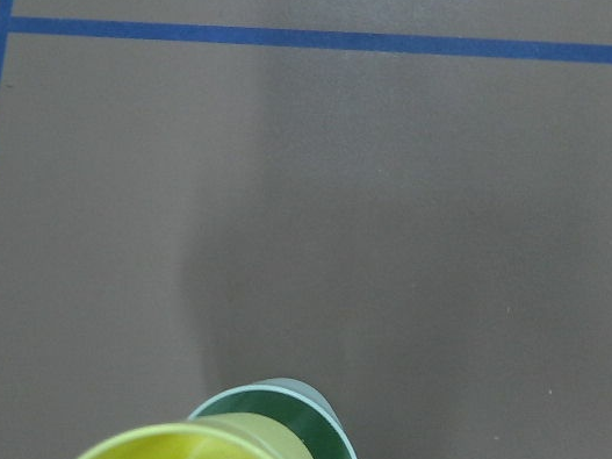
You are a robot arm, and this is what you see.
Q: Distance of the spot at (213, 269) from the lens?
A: 29.6 centimetres
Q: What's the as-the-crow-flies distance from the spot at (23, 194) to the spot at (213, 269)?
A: 12.2 centimetres
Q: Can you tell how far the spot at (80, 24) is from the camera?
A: 31.7 centimetres
